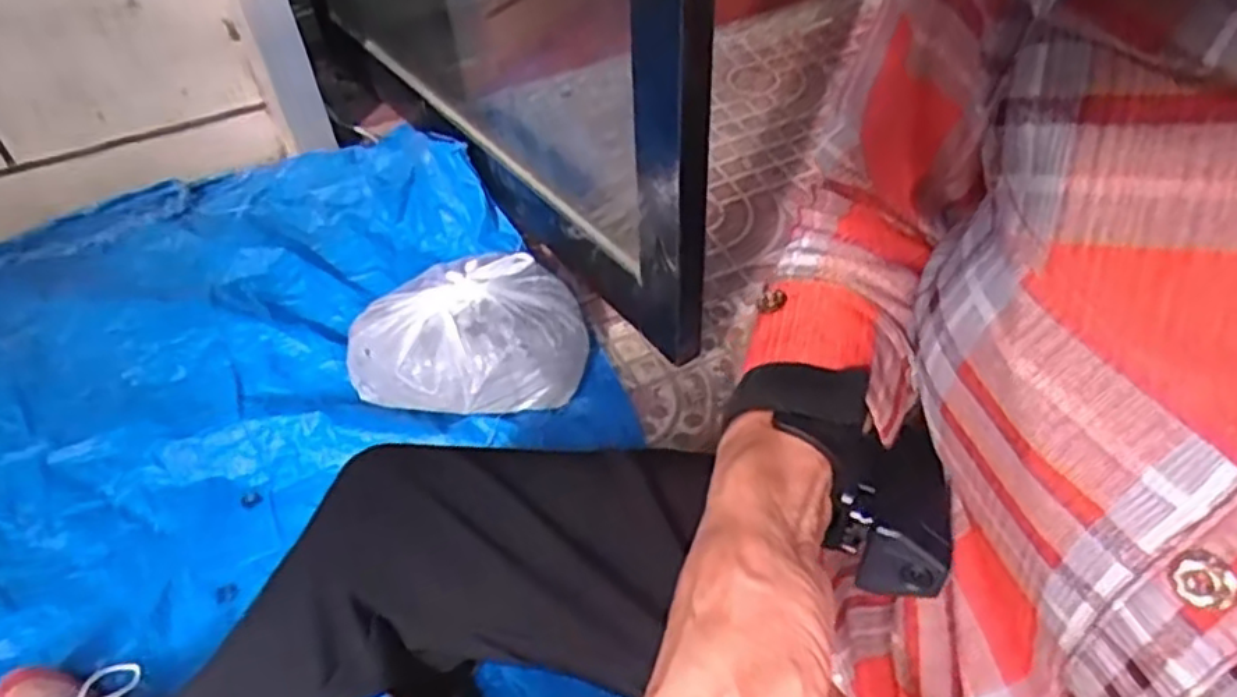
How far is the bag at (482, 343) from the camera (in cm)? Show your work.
Opposite edges: (347, 340), (588, 331)
Real size ≈ 28.5 cm
Apparent size = √((588 - 347)² + (340 - 331)²) = 241 px
Focal length ≈ 850 px
Depth = focal length · real size / apparent size = 850 · 28.5 / 241 = 100.5 cm
